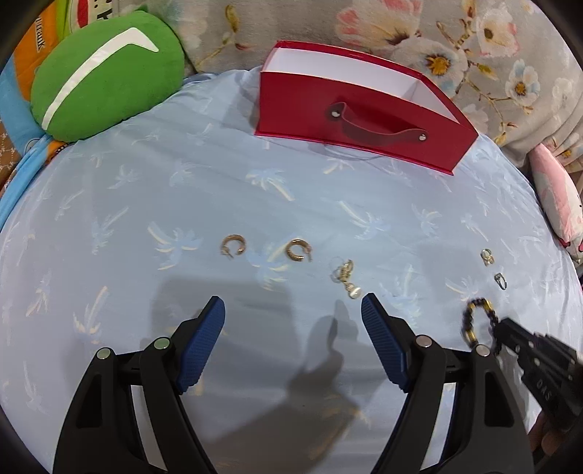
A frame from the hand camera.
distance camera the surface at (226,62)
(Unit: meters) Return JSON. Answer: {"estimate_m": 0.389}
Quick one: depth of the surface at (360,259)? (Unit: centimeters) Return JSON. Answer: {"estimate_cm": 17.3}
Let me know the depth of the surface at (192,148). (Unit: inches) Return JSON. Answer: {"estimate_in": 9.4}
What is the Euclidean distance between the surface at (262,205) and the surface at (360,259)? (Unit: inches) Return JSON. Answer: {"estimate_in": 3.7}
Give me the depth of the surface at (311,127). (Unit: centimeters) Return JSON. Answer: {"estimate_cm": 26.8}
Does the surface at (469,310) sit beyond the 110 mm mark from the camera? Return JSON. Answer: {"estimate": true}
